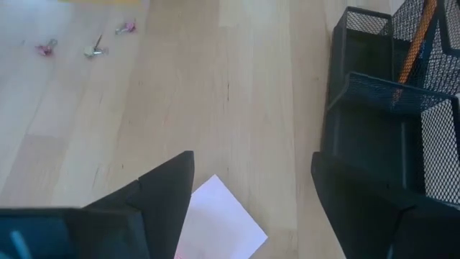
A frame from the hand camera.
**Question:** What's the camera depth reading for the orange pencil at [417, 39] (cm)?
**Answer:** 22.2 centimeters.

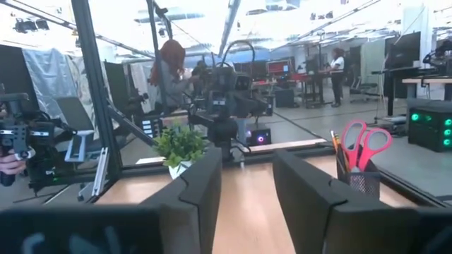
**Question:** What's the camera depth reading for the scissors at [364, 144] (cm)?
**Answer:** 43.2 centimeters.

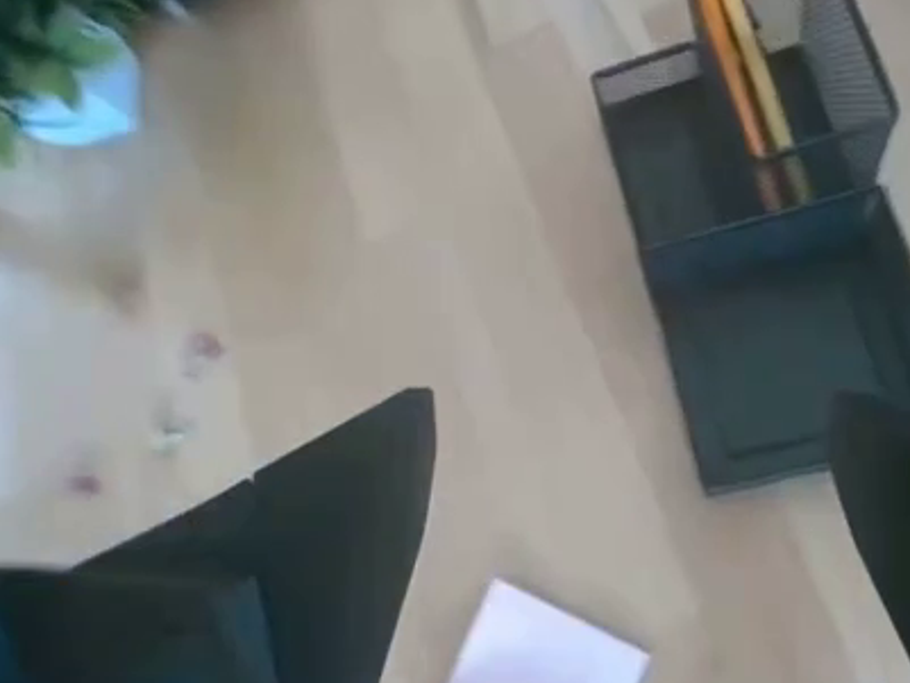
**Question:** What's the camera depth reading for the orange-brown pencil at [720, 41] (cm)?
**Answer:** 29.1 centimeters.

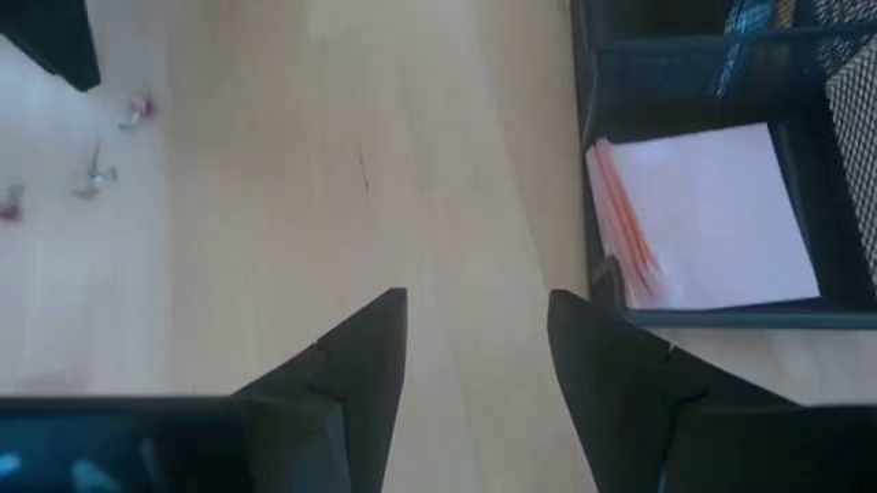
**Question:** What's the camera depth reading for the tray at [798, 181] (cm)?
**Answer:** 19.2 centimeters.

